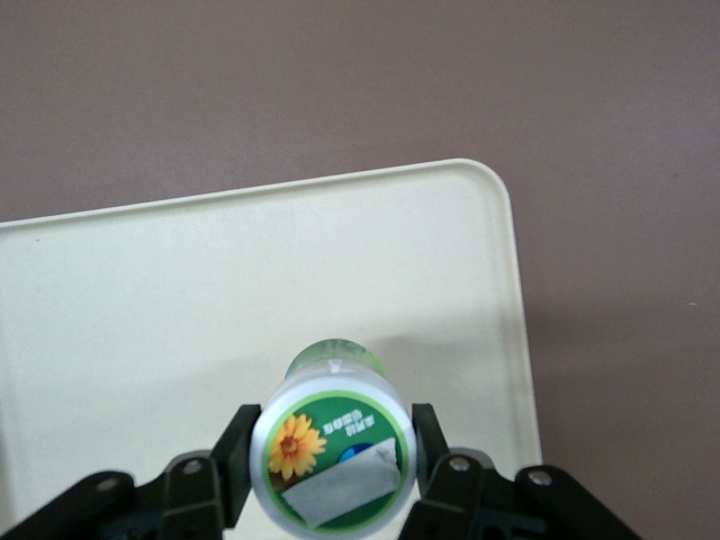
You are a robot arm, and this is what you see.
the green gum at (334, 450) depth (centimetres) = 13
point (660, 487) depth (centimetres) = 32
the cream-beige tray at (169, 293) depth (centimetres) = 31
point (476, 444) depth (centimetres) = 32
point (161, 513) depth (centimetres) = 9
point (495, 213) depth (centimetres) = 31
